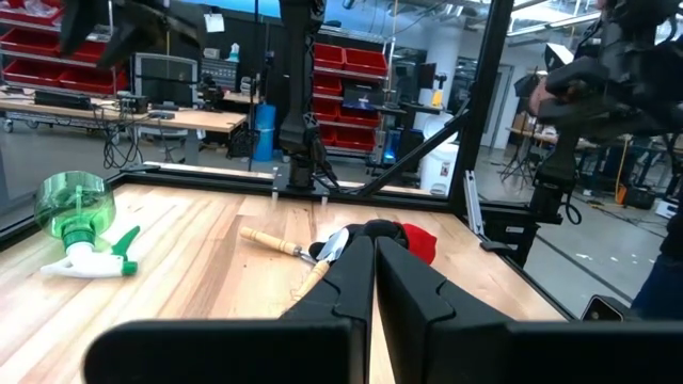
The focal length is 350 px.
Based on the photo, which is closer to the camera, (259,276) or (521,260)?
(259,276)

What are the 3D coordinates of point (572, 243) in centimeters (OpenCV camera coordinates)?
(215.0, 45.8, 323.1)

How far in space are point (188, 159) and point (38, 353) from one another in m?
2.407

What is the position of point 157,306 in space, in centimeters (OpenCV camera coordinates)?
(-20.1, 12.0, 36.9)

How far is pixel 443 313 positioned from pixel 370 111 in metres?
5.050

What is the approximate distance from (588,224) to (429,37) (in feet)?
10.413

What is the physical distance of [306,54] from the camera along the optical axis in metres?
0.654

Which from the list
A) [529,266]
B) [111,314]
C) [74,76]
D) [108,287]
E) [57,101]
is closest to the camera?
[111,314]

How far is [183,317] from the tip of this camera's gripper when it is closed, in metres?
0.325

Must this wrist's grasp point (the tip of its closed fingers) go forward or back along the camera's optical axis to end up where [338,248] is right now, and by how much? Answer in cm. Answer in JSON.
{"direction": "forward", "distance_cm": 34.8}

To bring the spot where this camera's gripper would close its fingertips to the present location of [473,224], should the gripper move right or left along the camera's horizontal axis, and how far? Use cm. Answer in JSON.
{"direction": "right", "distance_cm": 26.4}

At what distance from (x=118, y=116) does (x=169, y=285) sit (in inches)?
74.84

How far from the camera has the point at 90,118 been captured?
189.3cm

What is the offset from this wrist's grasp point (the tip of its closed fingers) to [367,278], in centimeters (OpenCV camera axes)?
(-0.5, -0.1, -3.4)

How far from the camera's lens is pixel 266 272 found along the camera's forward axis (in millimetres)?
464

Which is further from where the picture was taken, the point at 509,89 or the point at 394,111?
the point at 509,89

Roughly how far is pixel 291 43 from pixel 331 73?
449.5 centimetres

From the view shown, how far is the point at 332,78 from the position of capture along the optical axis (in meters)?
4.943

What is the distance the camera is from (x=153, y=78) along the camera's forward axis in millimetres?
2953

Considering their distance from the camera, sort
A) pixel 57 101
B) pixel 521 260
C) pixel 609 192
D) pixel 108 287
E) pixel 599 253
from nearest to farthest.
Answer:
pixel 108 287
pixel 521 260
pixel 57 101
pixel 599 253
pixel 609 192

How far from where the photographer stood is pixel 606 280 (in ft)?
8.465

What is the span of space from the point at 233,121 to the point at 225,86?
306.9 cm

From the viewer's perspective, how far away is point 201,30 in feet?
1.289

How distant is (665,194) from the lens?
4.745 m

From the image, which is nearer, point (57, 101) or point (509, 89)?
point (57, 101)

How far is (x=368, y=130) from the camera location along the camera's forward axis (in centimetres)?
501.4

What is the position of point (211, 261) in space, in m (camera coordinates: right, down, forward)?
(-0.181, 0.091, 0.471)
